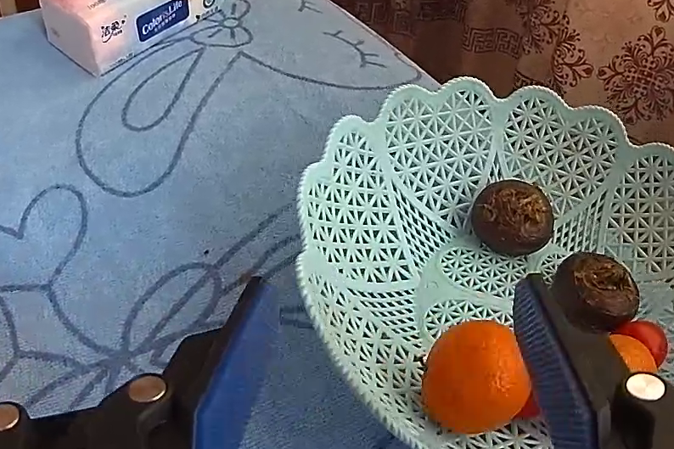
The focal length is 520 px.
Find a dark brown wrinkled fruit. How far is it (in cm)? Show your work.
Location: (511, 214)
Edges: (471, 217), (553, 217)
Span in the image = 553 - 471 = 82 px
Real span ≈ 4.0 cm
Depth = focal length * real span / span in the image = 520 * 4.0 / 82 = 25.4 cm
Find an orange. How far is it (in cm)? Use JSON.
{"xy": [478, 383], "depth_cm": 14.6}
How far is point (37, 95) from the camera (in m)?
0.291
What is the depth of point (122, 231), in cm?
22.6
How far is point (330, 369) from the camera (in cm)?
19.4
